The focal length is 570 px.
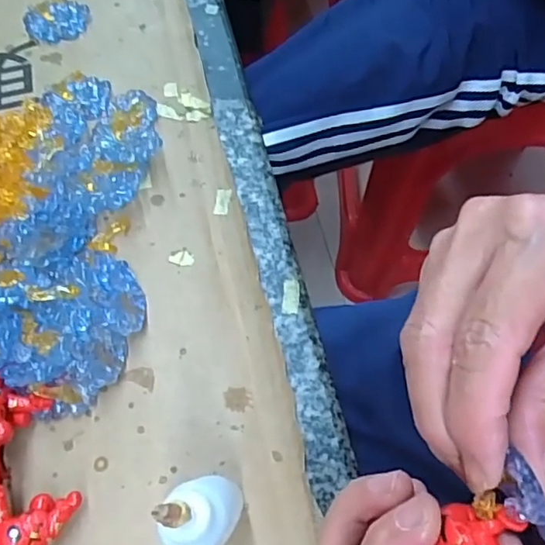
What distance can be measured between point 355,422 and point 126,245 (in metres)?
0.21

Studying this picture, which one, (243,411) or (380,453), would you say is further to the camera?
(380,453)

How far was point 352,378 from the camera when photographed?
0.39m

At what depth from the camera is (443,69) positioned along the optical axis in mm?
530

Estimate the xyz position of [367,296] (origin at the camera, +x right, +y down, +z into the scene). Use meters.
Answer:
(0.169, 0.043, 1.022)

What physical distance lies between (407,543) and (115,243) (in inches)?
7.91

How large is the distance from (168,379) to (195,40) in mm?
213

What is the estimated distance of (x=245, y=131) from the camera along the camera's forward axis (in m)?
0.33

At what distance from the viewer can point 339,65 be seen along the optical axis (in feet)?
1.67

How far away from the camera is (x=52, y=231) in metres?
0.27

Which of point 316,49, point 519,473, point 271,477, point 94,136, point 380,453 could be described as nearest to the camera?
point 519,473

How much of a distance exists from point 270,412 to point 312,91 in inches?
12.79

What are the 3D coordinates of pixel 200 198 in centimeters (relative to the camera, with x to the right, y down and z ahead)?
(-3.9, -3.9, 30.7)

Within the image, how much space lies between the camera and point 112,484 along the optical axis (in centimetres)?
24.7

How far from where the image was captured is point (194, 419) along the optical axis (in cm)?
25.8

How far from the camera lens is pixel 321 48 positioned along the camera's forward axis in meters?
0.52

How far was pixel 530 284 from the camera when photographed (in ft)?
0.51

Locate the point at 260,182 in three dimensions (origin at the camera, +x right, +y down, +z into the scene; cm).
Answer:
(-0.7, -4.9, 31.6)

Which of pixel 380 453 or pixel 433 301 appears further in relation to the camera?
pixel 380 453

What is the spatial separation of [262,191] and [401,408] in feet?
0.61

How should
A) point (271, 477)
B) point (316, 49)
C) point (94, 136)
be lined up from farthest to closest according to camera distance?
1. point (316, 49)
2. point (94, 136)
3. point (271, 477)

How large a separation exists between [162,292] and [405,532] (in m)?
0.17

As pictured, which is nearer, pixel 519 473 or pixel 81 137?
pixel 519 473
